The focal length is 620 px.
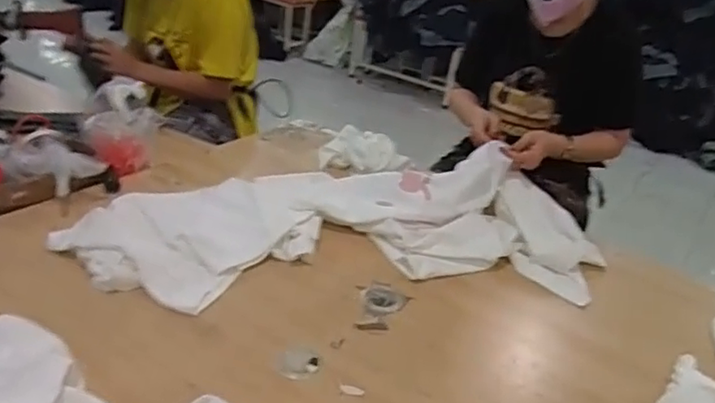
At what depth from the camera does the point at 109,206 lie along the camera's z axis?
1100mm

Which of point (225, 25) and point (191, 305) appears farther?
point (225, 25)

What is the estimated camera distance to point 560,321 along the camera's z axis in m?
1.013

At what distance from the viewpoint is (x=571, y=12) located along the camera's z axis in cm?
129.5

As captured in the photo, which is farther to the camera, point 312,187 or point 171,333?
point 312,187

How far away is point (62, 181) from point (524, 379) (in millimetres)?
843

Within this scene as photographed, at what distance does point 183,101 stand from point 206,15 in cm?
26.0

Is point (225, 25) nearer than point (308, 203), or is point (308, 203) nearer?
point (308, 203)

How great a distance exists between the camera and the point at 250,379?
31.90 inches

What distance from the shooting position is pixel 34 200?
112.4cm

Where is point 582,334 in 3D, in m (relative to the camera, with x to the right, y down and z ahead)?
(0.365, 0.215, 0.998)

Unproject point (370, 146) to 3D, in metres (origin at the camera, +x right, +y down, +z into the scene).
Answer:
(0.028, -0.124, 1.391)

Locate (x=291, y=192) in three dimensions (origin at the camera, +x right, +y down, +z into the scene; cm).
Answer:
(-12.7, -1.8, 118.3)

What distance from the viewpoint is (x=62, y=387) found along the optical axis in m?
0.696

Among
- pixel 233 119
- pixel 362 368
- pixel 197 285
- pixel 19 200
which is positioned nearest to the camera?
pixel 362 368

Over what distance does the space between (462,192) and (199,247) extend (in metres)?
0.502

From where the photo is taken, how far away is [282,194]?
3.862 ft

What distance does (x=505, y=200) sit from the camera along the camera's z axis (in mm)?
1236

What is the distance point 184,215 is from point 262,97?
49.08 inches

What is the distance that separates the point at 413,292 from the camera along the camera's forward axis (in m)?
1.010

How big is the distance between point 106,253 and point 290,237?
30.4cm

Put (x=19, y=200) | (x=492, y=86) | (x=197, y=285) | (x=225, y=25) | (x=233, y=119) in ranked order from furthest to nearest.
(x=233, y=119) > (x=225, y=25) > (x=492, y=86) > (x=19, y=200) > (x=197, y=285)

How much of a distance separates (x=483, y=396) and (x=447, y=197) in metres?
0.451
